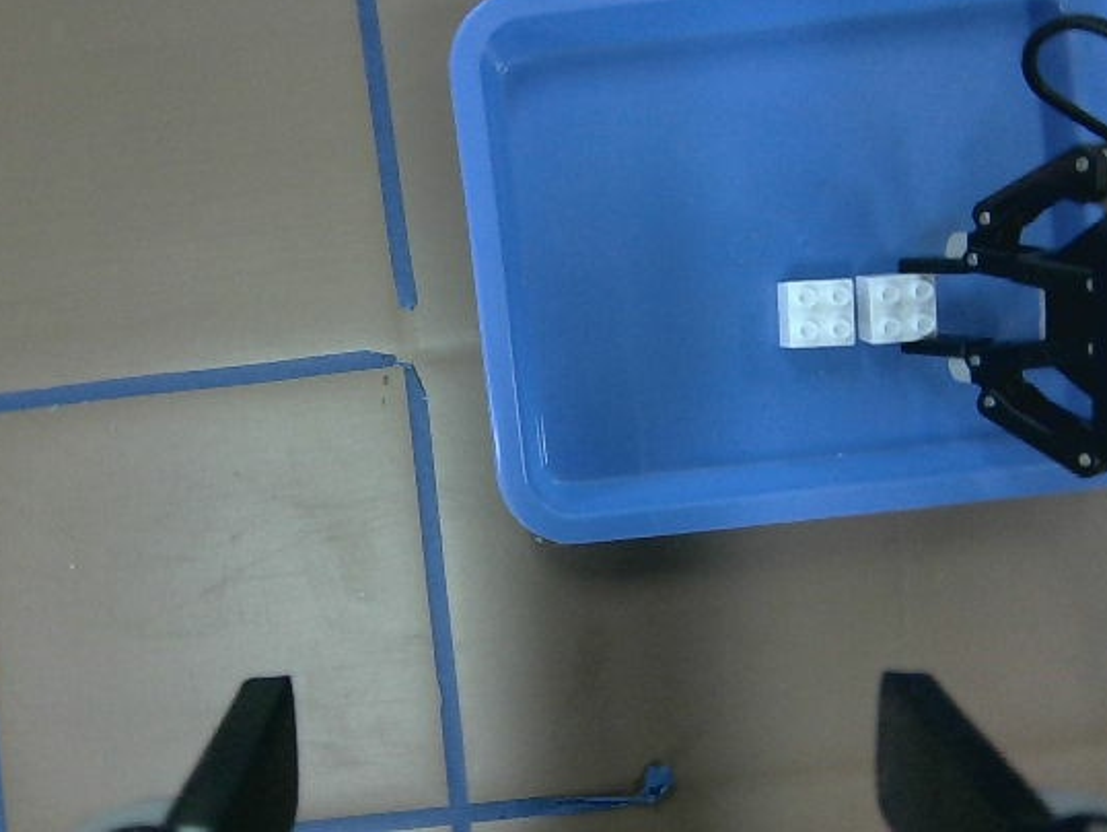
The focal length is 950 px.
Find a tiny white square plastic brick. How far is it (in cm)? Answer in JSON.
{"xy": [815, 307], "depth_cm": 46.8}
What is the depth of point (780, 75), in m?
0.485
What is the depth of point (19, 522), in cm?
49.5
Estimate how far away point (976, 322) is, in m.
0.486
